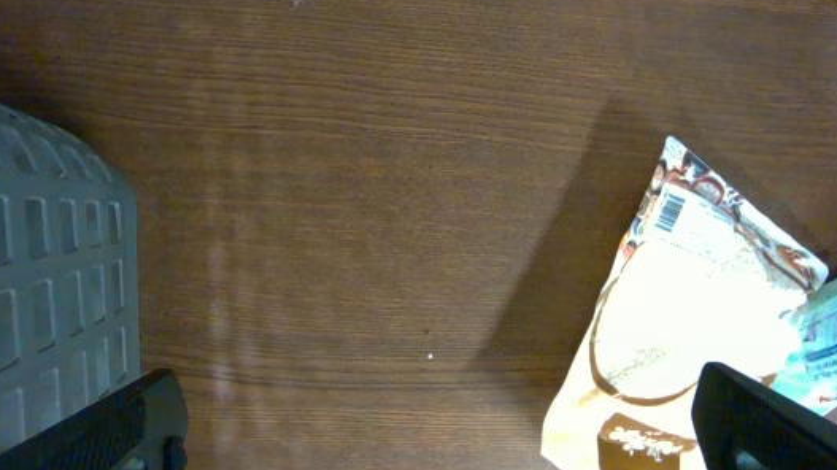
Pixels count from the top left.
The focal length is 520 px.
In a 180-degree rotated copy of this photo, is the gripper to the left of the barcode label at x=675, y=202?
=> no
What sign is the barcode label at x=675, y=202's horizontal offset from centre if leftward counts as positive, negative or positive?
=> negative
